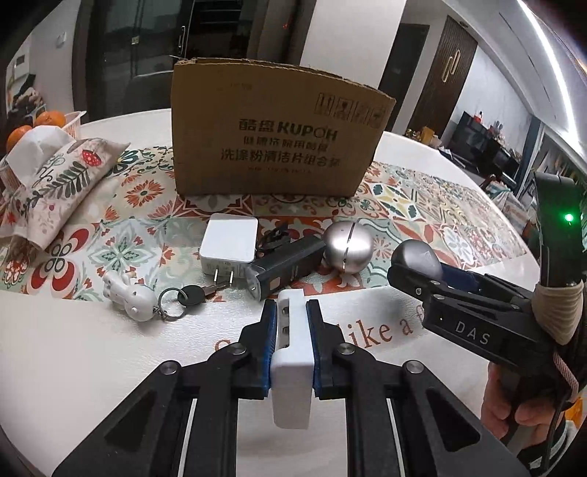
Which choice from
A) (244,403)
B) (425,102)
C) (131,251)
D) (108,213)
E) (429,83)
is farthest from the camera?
(425,102)

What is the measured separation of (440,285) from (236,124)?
0.213 m

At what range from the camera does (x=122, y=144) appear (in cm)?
24.4

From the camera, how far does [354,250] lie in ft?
0.640

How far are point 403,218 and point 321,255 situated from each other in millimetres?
180

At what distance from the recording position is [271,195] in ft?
0.874

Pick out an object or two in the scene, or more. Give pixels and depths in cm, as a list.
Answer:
- white block-shaped adapter (291, 363): 7.2 cm
- cardboard box (275, 132): 20.1 cm
- white charger (229, 240): 17.7 cm

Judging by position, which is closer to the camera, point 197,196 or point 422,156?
point 197,196

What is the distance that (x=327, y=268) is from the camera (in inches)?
8.18

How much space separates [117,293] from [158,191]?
154mm

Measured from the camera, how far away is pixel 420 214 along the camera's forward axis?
1.055ft

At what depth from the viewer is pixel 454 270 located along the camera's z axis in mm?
165

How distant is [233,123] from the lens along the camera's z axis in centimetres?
18.2

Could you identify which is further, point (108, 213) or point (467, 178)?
point (467, 178)

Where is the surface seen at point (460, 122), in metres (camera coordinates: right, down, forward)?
(2.330, -1.741, 2.065)

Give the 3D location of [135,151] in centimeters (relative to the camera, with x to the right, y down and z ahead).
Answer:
(-26.5, -16.7, 29.0)

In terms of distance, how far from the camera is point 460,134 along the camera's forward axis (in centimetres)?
220.9

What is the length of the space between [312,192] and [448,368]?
25.5 cm
